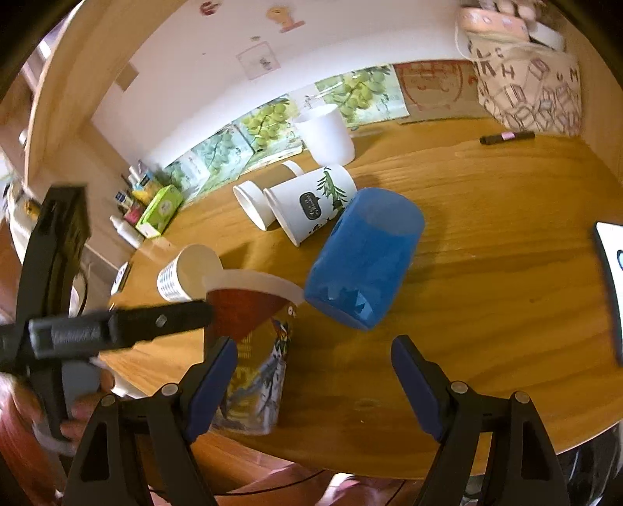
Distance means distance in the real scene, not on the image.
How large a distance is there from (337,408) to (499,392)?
0.124 m

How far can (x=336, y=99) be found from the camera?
38.6 centimetres

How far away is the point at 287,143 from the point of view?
0.468 meters

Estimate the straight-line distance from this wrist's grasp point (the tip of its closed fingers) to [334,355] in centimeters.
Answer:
6.7

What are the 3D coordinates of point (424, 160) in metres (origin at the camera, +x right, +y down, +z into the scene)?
(0.146, -0.151, 0.269)

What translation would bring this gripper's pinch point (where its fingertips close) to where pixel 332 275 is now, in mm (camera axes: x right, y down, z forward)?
(12, -35, 40)

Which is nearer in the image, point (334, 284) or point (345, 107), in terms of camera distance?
point (334, 284)

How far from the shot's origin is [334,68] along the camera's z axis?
327mm

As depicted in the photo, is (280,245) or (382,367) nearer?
(382,367)

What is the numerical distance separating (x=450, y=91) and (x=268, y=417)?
1.869ft

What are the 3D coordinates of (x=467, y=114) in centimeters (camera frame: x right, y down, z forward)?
(27.2, -28.5, 29.0)

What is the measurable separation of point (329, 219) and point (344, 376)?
15.9 cm

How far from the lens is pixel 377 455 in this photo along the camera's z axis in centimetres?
13.0

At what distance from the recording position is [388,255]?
0.528 ft

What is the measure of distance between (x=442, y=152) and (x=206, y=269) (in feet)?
1.137

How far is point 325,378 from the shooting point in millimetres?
180

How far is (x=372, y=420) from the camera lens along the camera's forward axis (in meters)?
0.146

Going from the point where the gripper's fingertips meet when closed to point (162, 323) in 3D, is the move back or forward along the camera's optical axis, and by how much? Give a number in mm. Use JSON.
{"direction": "back", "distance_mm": 24}

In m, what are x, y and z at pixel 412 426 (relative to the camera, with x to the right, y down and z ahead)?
(0.068, 0.107, 0.133)

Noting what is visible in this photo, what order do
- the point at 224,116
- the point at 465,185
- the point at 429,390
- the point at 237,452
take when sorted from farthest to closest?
the point at 237,452 > the point at 224,116 > the point at 465,185 > the point at 429,390

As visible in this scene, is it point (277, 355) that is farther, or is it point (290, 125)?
point (290, 125)

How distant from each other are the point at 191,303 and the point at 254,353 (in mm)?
51

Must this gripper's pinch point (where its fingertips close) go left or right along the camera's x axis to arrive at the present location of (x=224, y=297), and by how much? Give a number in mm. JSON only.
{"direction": "left", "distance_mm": 62}

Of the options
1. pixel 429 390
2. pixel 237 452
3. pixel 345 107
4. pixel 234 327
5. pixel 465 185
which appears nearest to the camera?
pixel 429 390

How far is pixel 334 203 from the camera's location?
0.239 meters

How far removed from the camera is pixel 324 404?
168 millimetres

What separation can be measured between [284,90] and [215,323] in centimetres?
46.6
